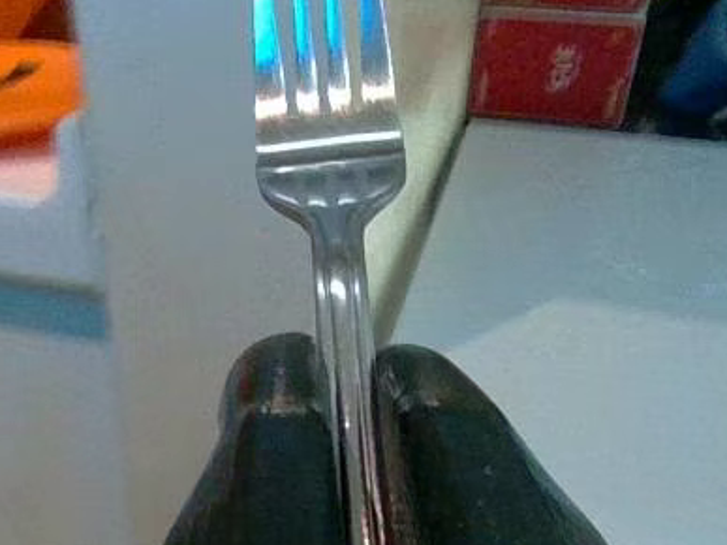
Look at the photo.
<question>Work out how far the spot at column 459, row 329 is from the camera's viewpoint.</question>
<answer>The spot at column 459, row 329 sits about 0.382 m away.</answer>
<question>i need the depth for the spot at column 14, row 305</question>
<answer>That's 0.311 m.</answer>
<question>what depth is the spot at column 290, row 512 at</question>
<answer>0.063 m.</answer>
